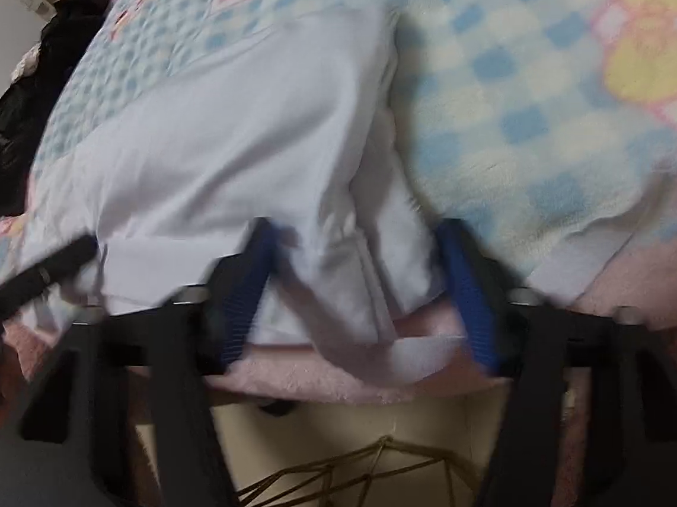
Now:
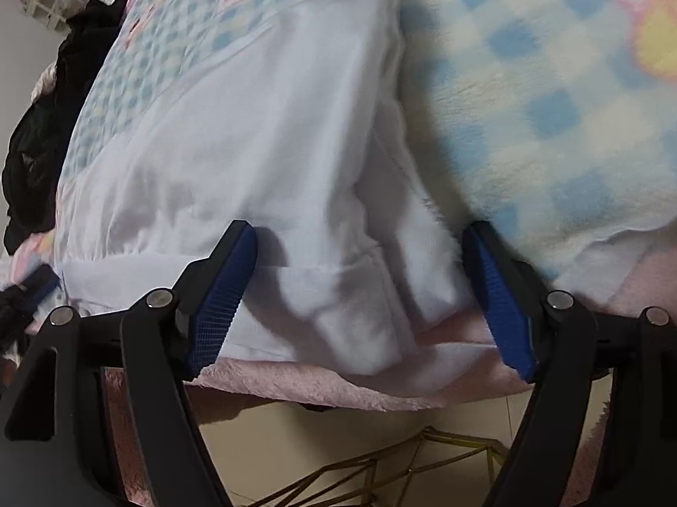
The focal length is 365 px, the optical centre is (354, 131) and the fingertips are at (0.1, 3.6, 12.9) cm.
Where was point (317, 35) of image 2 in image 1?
[318, 47]
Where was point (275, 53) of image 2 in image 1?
[274, 59]
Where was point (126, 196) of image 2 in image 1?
[116, 184]
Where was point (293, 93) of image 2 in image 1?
[291, 98]
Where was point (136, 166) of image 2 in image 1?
[126, 156]
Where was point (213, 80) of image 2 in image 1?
[209, 79]
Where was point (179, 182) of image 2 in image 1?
[173, 173]
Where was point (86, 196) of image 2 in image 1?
[66, 182]
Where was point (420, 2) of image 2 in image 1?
[413, 23]
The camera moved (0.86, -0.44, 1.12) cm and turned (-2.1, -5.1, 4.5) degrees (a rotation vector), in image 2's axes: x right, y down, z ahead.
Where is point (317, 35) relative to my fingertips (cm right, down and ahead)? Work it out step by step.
Match in image 1: (318, 47)
Lens distortion: small
With the camera's turn undone = (318, 47) rotated by (2.1, 5.1, -4.5) degrees = (343, 35)
Shift in x = 343 - 317 = 26 px
Pixels from centre = 343 - 354 = -11 px
Depth = (focal length * move right - pixels from centre * move ahead) / shift = (365 * 0.86 - (-11) * 1.12) / 26 = (313.9 - (-12.32)) / 26 = 326.22 / 26 = 12.5 cm
Right of the camera = (x - centre x) * depth / focal length = (317 - 354) * 12.5 / 365 = -1.3 cm
Down from the camera = (y - centre y) * depth / focal length = (35 - 131) * 12.5 / 365 = -3.3 cm
Offset = (right, down, depth) - fingertips = (-1.3, -3.3, 12.5) - (0.1, 3.6, 12.9) = (-1.4, -6.9, -0.4) cm
Between the fingers? no
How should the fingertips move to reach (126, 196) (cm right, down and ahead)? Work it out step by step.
Match in image 1: (116, 184)
Lens distortion: too large to triangulate
Depth ~ 16.0 cm
Right of the camera ~ -11.8 cm
Down from the camera ~ 3.4 cm
Offset = (right, down, depth) - fingertips = (-11.8, 3.4, 16.0) - (0.1, 3.6, 12.9) = (-11.9, -0.2, 3.1) cm
Between the fingers? no
